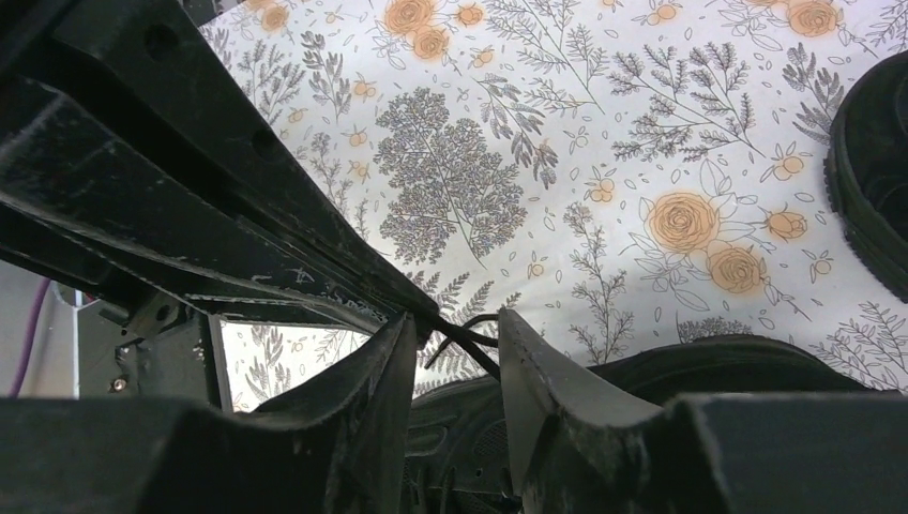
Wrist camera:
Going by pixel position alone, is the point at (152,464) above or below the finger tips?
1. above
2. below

2

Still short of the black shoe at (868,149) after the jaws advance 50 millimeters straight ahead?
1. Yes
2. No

1

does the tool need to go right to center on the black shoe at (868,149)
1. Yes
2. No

1

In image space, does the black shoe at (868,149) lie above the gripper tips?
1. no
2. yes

2

